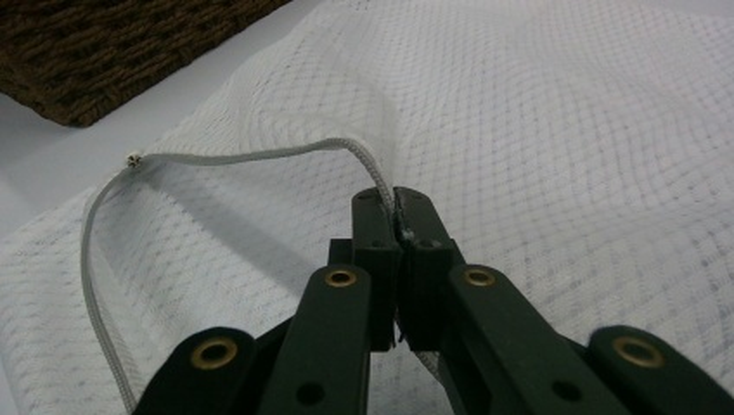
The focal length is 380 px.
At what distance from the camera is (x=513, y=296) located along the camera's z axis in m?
0.066

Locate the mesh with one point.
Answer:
[561, 130]

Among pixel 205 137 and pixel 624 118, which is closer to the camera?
pixel 624 118

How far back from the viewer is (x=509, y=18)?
263mm

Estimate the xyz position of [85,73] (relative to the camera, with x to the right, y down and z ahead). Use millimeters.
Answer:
(-161, -77, 215)

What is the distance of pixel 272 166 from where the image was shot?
0.586 ft

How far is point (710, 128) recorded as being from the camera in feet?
0.577

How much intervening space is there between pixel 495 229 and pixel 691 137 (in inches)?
4.31

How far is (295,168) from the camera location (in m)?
0.178

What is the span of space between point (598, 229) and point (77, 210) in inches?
9.26

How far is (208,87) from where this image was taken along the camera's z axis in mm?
244

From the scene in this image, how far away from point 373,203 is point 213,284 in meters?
0.082

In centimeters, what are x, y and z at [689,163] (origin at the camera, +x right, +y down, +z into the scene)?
(14.2, -1.9, 16.4)

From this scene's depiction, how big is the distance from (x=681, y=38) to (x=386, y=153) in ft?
0.665

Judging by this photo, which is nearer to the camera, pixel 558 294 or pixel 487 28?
pixel 558 294

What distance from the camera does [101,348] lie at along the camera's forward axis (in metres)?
0.136

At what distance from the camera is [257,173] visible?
0.177 metres
